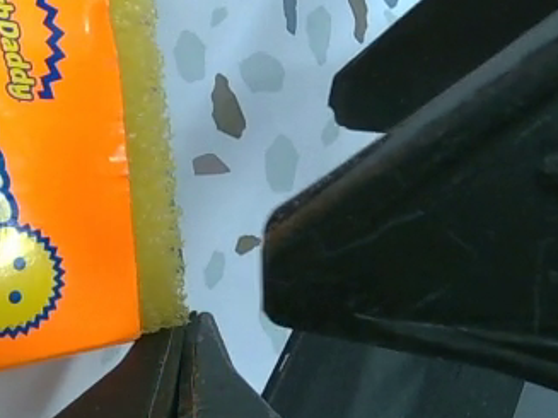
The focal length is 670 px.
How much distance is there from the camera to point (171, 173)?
0.120m

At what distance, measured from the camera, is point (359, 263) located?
0.076 metres

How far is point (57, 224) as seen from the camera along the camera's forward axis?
0.345 ft

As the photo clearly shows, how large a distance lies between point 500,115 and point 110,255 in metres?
0.070

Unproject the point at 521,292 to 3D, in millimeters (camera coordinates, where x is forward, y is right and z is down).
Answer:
(73, 26, 9)

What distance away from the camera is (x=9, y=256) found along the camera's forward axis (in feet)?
0.329

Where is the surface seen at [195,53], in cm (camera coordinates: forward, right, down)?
(20.6, -2.6, -4.8)

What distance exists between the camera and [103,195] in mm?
110

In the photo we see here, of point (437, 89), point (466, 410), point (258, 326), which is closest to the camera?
point (437, 89)

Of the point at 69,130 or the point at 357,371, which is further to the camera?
the point at 357,371

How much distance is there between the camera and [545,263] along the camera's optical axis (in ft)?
0.233

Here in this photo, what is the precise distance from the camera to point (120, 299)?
0.113 meters

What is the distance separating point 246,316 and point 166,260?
0.098 metres

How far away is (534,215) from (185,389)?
0.054 meters

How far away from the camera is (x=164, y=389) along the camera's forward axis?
3.76 inches

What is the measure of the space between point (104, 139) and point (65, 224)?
0.016 m

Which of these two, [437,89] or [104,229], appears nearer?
[104,229]

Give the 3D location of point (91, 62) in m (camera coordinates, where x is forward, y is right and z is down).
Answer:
(0.110, -0.032, -0.025)

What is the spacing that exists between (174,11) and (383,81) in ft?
0.274

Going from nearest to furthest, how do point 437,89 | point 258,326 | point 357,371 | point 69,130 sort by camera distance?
point 69,130
point 437,89
point 258,326
point 357,371

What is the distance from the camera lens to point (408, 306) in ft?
0.252

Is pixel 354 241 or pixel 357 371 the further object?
pixel 357 371

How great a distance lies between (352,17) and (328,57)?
2.1 cm
